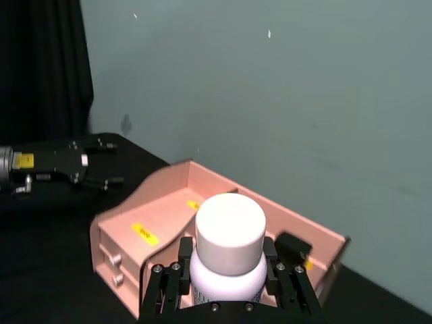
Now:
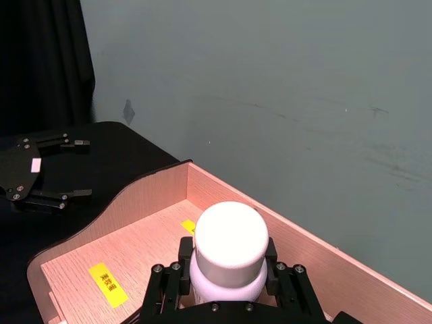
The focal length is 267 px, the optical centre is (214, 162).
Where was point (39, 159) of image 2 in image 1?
[86, 156]
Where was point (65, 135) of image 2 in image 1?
[99, 140]
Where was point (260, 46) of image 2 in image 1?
[239, 80]
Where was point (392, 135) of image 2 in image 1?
[325, 143]
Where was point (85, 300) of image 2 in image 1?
[132, 242]
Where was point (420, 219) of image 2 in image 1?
[343, 199]
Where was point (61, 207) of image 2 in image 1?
[105, 188]
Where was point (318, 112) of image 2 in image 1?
[279, 128]
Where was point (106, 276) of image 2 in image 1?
[143, 230]
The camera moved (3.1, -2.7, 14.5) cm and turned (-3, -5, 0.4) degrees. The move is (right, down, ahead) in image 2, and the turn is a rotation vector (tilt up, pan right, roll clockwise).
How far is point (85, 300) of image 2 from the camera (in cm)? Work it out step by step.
Same point in image 1: (132, 242)
Lens distortion: small
Without the rotation = (132, 242) rotated by (3, 5, -0.4) degrees = (158, 226)
Parallax in y = 226 − 300 = -74 px
Pixels from centre = 226 − 162 = 64 px
Depth = (focal length × move down − pixels from centre × move ahead) ÷ parallax = (267 × (-2.7) − 64 × 14.5) ÷ (-74) = (-720.9 − 928) ÷ (-74) = -1648.9 ÷ (-74) = 22.3 cm
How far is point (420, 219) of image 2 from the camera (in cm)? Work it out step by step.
Same point in image 1: (343, 199)
Lens distortion: small
Without the rotation = (343, 199) rotated by (3, 5, -0.4) degrees = (372, 185)
Parallax in x = 372 − 420 = -48 px
Pixels from centre = 372 − 214 = 158 px
Depth = (focal length × move right − pixels from centre × move ahead) ÷ parallax = (267 × 3.1 − 158 × 14.5) ÷ (-48) = (827.7 − 2291) ÷ (-48) = -1463.3 ÷ (-48) = 30.5 cm
